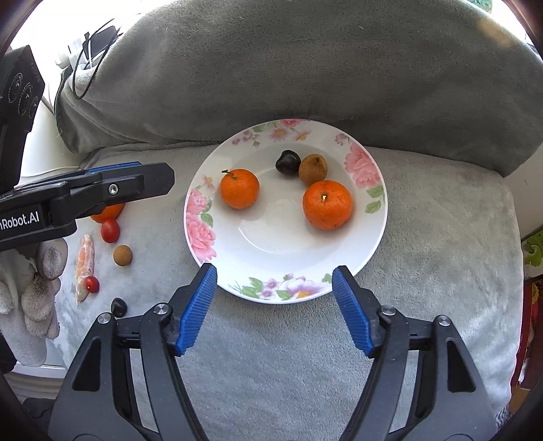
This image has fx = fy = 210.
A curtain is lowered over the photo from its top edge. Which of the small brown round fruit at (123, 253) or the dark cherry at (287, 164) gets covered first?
the dark cherry
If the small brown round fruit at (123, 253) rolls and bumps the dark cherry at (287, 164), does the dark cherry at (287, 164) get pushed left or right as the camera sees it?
right
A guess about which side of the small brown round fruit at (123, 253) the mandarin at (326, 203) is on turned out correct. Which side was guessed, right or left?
right
